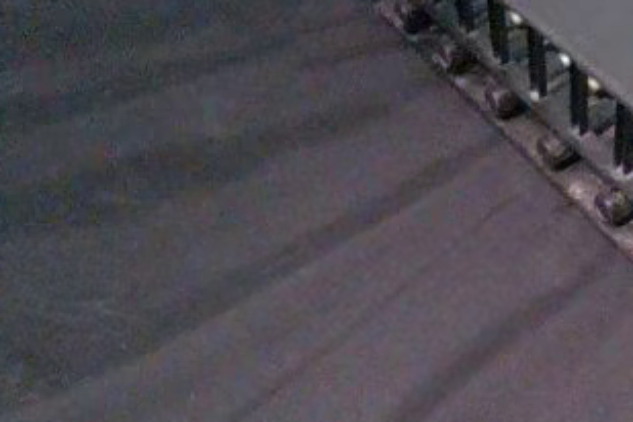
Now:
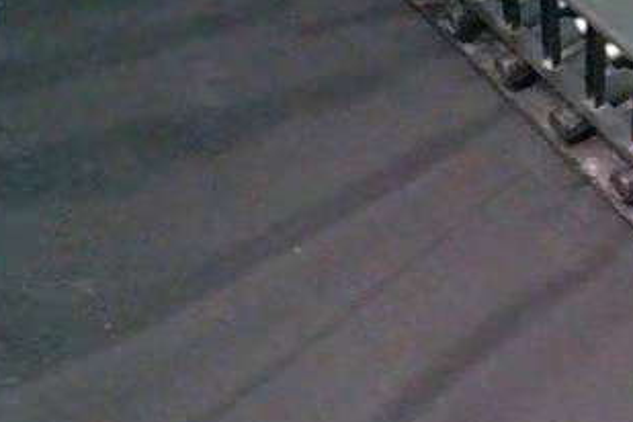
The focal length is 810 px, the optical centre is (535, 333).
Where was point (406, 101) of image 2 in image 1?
[402, 131]
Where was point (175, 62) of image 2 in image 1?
[182, 96]
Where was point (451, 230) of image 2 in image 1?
[447, 251]
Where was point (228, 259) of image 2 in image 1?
[236, 280]
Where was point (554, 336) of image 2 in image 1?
[545, 348]
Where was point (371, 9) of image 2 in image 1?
[368, 45]
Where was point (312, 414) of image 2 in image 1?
out of view
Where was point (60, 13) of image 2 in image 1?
[71, 51]
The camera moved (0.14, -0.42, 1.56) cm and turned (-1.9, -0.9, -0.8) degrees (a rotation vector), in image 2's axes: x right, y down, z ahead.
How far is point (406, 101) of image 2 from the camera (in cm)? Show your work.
In image 1: (402, 131)
Lens distortion: small
Without the rotation = (402, 131) rotated by (1.9, 0.9, 0.8) degrees = (417, 101)
Disparity in x = 417 - 406 = 11 px
Pixels from centre = 417 - 535 = -118 px
Depth = (focal length * move right - pixels from centre * move ahead) / disparity = (810 * 0.14 - (-118) * 1.56) / 11 = (113.4 - (-184.08)) / 11 = 297.48 / 11 = 27.0 cm
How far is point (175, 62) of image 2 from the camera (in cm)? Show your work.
In image 1: (182, 96)
Lens distortion: small
Without the rotation = (182, 96) rotated by (1.9, 0.9, 0.8) degrees = (197, 63)
Disparity in x = 197 - 175 = 22 px
Pixels from centre = 197 - 535 = -338 px
Depth = (focal length * move right - pixels from centre * move ahead) / disparity = (810 * 0.14 - (-338) * 1.56) / 22 = (113.4 - (-527.28)) / 22 = 640.68 / 22 = 29.1 cm
